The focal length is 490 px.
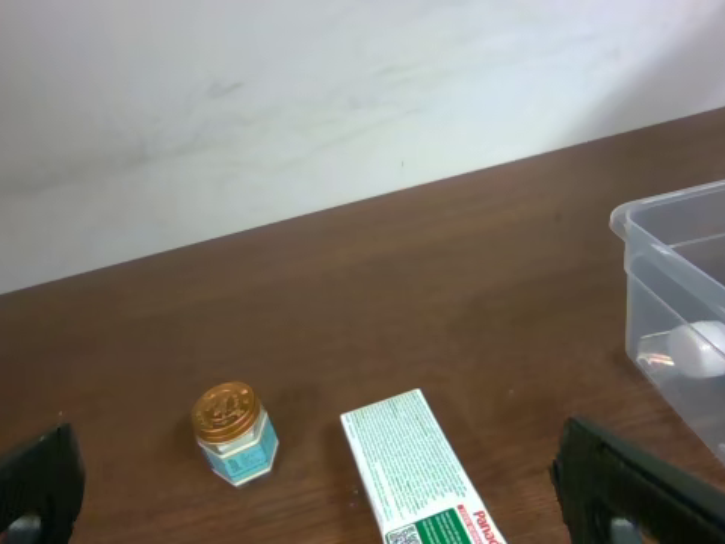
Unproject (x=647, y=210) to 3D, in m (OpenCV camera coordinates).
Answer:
(0.157, -0.034, 0.284)

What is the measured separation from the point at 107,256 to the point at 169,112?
20.7 centimetres

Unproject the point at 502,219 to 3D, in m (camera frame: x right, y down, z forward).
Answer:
(0.140, -0.053, 0.511)

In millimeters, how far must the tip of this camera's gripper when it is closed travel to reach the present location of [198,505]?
236

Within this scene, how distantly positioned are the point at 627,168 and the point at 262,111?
0.41m

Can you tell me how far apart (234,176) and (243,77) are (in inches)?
4.46

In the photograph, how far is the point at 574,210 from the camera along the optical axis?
1.631ft

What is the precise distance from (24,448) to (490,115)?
60.2cm

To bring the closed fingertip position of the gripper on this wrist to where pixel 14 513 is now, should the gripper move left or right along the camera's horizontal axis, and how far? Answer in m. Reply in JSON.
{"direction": "left", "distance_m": 0.045}

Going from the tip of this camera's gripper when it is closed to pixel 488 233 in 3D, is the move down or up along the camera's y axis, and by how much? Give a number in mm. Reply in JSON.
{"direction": "up", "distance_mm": 72}

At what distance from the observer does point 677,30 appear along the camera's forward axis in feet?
1.93

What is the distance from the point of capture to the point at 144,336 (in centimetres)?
45.8

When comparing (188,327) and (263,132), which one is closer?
(188,327)

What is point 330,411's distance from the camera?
33.2 centimetres

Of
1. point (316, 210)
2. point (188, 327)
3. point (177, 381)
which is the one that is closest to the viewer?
point (177, 381)

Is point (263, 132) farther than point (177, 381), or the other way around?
point (263, 132)

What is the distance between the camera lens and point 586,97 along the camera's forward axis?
60.9 centimetres

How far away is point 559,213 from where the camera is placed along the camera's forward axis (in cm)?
50.0

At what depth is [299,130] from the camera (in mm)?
567

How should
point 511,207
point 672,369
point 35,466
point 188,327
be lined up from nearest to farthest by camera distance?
point 35,466 < point 672,369 < point 188,327 < point 511,207

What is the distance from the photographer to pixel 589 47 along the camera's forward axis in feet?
1.90

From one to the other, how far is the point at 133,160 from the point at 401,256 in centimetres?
33.0

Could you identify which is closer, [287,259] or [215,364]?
[215,364]

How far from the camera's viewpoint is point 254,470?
0.946 ft

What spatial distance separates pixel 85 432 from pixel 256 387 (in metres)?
0.14

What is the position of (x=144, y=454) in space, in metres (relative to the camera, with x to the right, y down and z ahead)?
(-0.152, 0.127, 0.329)

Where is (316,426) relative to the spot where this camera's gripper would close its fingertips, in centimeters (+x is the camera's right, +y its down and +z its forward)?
(-2.2, 6.8, 22.8)
